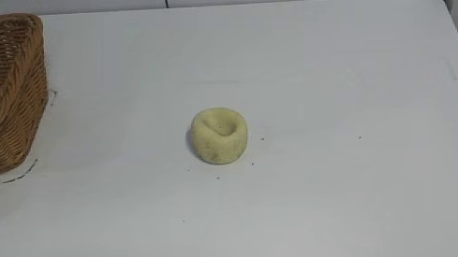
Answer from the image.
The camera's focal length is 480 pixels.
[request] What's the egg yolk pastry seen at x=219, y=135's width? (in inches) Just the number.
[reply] 2.3
